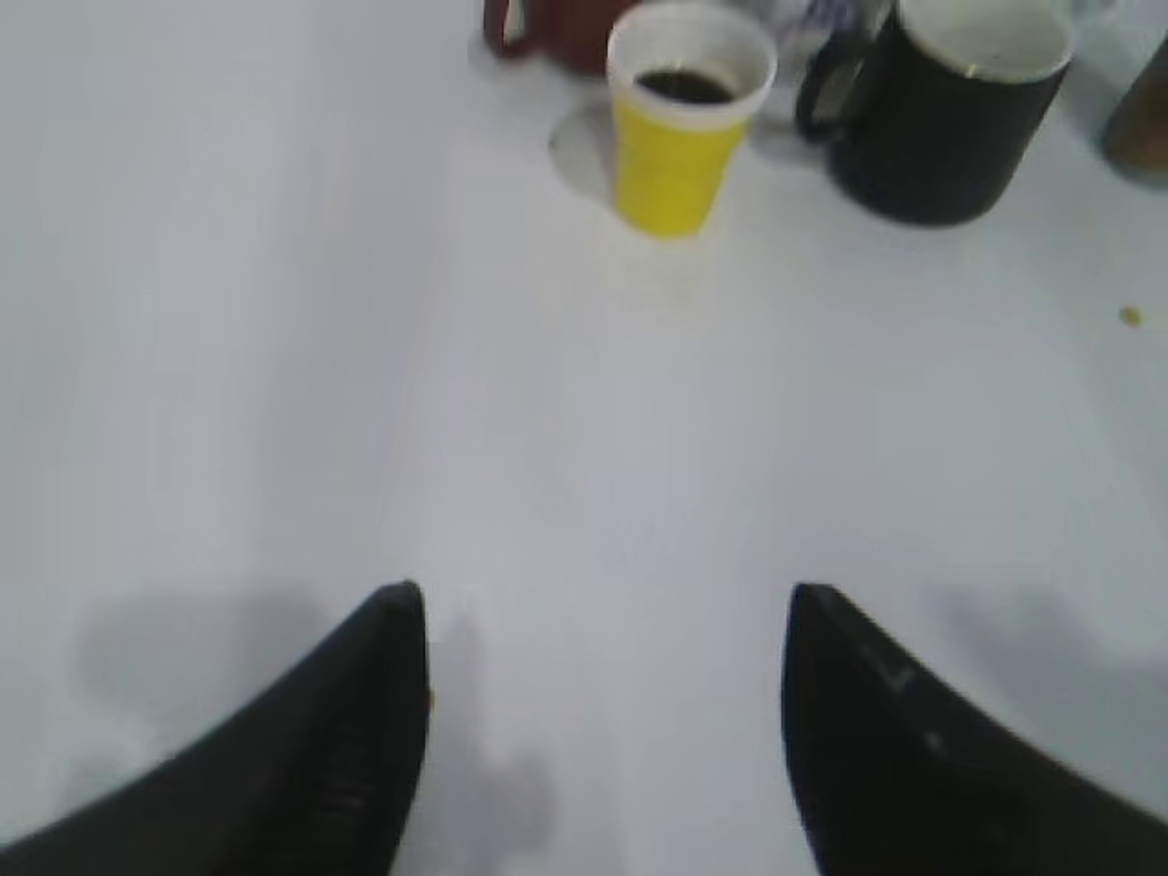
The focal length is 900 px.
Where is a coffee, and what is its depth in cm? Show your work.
Pixel: (687, 83)
Edges: (639, 77), (732, 96)
Span in the image = √((732 − 639)² + (96 − 77)²) = 95 px
Actual span ≈ 4.3 cm
Depth = focal length × actual span / span in the image = 900 × 4.3 / 95 = 40.7 cm
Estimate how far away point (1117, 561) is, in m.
0.352
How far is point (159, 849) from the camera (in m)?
0.063
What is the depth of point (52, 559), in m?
0.321
